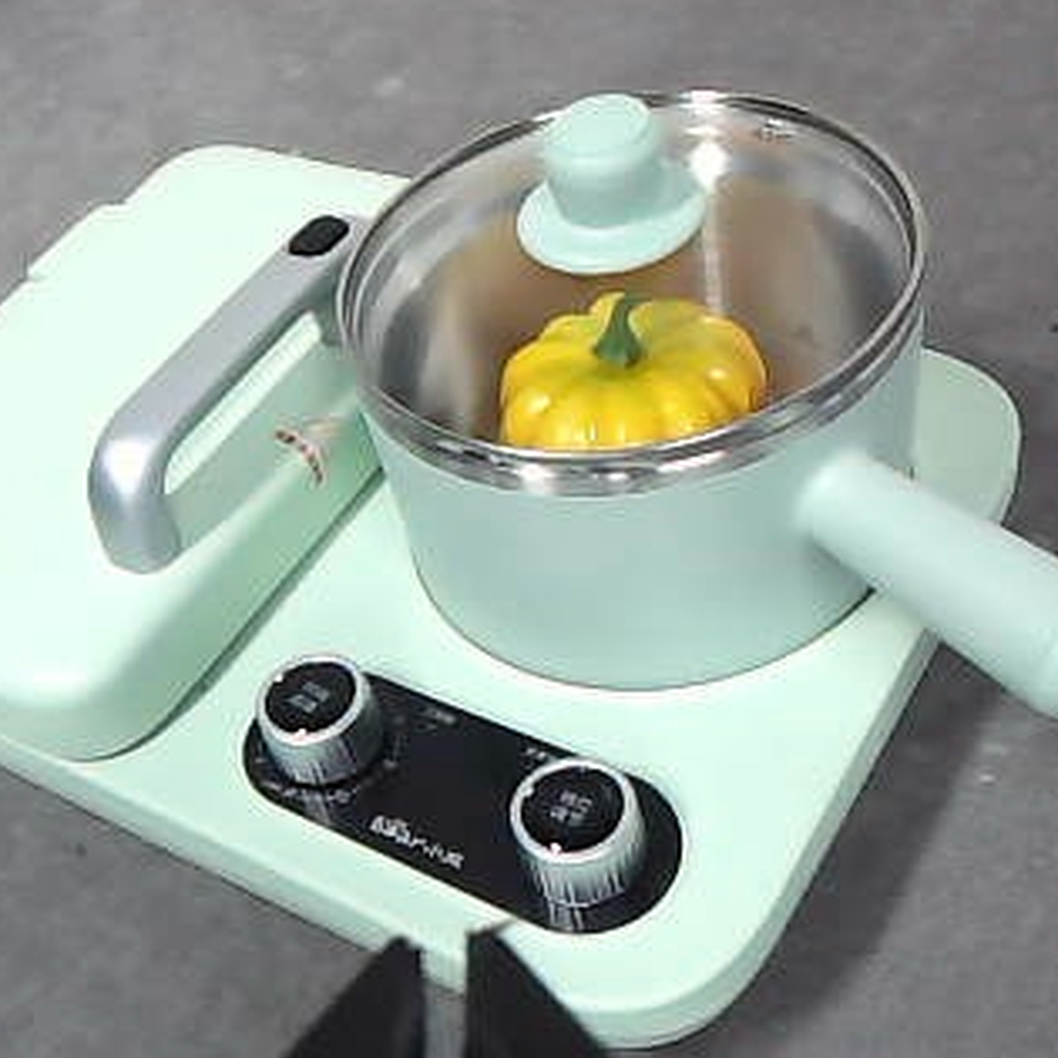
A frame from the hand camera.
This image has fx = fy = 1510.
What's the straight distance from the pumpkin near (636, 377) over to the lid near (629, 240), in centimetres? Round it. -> 6 centimetres
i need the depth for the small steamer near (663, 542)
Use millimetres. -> 380 millimetres
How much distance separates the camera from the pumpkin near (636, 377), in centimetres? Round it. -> 44 centimetres
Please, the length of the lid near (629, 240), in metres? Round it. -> 0.15 metres
